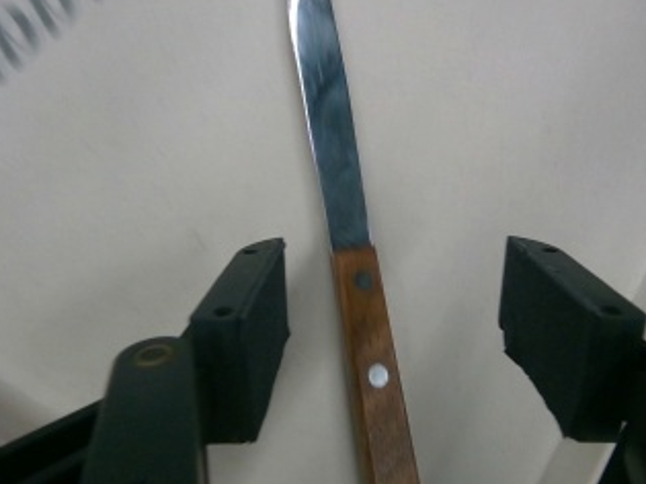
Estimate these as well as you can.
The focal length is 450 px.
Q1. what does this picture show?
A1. A knife with a wooden handle lies on an off-white surface between the two black jaws of a gripper.

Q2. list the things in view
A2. A wooden-handled knife, two black gripper jaws, and a pale surface with some dark slots or marks in one corner.

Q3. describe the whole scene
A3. A close view looks down at a plain off-white surface with a knife lying on it, its shiny metal blade toward the top and its brown wooden handle toward the bottom. The black gripper jaws are open on either side of the handle. Blurry dark slots or marks show in the upper left corner.

Q4. Could you check if pixel (491, 456) is closer to the camera than 8.6 cm? True or false?
A4. False.

